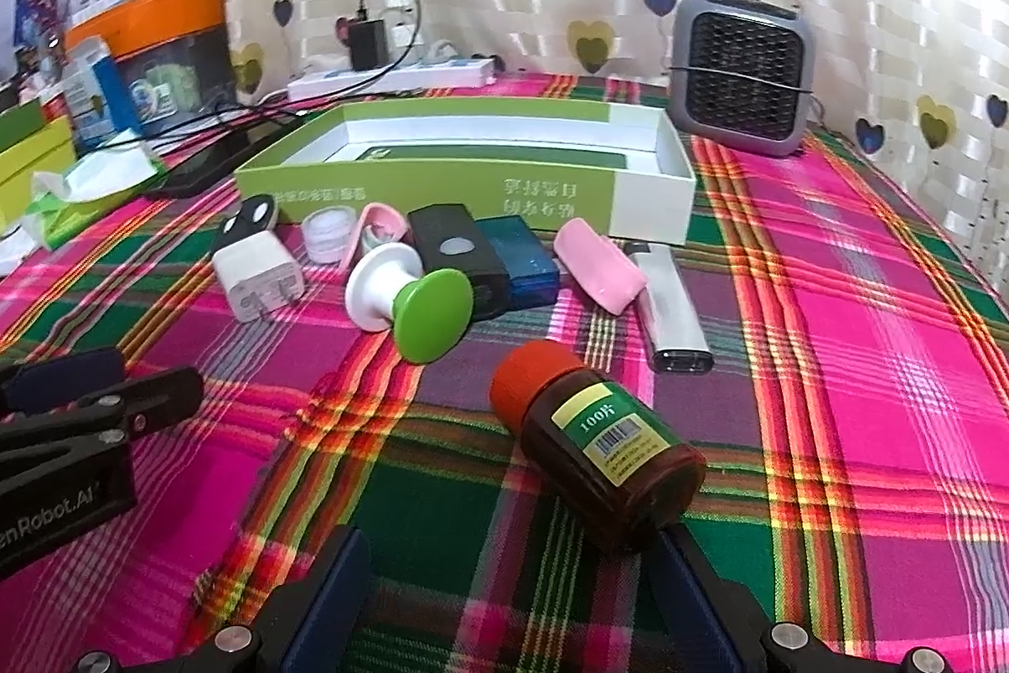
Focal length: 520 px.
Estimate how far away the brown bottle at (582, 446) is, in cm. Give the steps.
Physical span ≈ 2.8 cm
Edges: (548, 482), (633, 396)
Apparent span = sqrt((633 - 548)^2 + (482 - 396)^2) = 121 px
Depth = focal length * physical span / apparent span = 520 * 2.8 / 121 = 12.0 cm
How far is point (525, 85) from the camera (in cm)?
50.8
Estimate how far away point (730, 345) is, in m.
0.18
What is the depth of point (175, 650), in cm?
10.0
